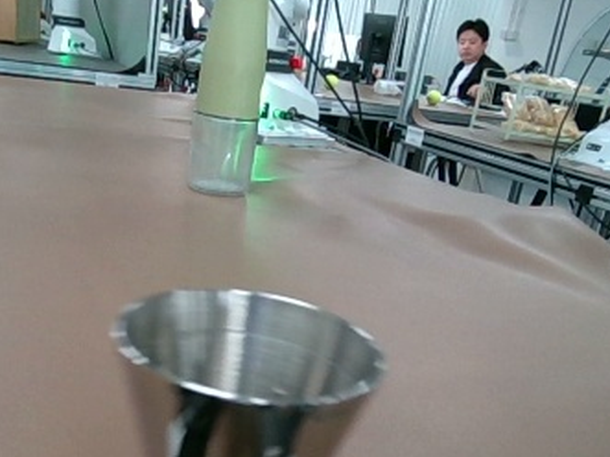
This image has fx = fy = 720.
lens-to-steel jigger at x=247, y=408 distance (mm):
98
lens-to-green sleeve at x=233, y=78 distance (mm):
768
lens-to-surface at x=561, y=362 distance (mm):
470
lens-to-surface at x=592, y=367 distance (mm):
472
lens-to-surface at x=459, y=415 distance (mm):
367
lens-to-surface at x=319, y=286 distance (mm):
537
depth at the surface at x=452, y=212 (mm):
906
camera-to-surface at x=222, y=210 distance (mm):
721
